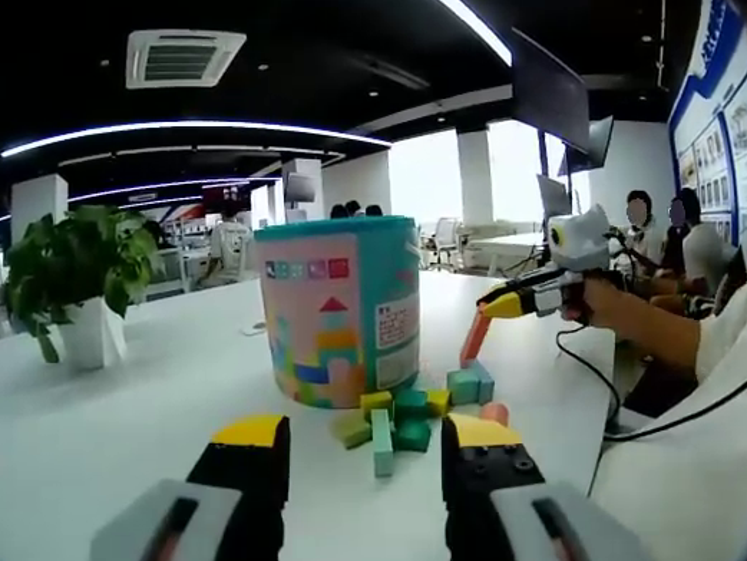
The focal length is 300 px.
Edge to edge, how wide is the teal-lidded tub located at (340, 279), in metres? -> About 0.169 metres.
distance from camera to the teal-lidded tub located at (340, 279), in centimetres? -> Roughly 28.7 centimetres from the viewpoint.
